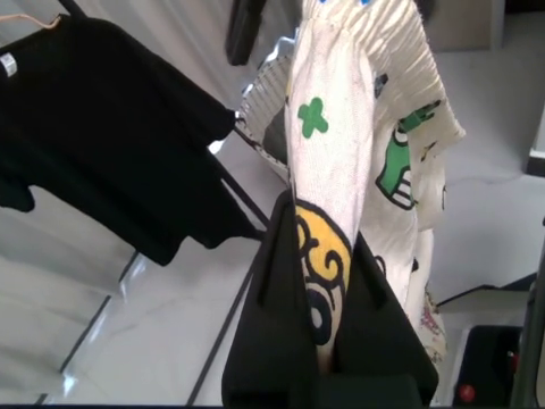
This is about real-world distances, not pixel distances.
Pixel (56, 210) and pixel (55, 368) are 2 ft apart.
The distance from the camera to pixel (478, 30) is 5 ft.
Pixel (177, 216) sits 3 ft from the camera.
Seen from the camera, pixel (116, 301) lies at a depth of 5 ft.
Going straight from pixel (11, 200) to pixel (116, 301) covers 3 ft.
